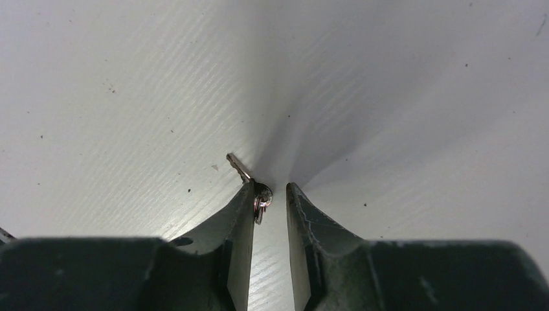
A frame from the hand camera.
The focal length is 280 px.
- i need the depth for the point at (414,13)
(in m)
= 0.113
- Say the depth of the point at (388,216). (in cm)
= 15.2
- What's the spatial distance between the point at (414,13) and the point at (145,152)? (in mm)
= 145
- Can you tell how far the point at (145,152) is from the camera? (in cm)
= 15.4
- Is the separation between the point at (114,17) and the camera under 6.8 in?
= Yes.
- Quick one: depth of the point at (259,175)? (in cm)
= 15.1
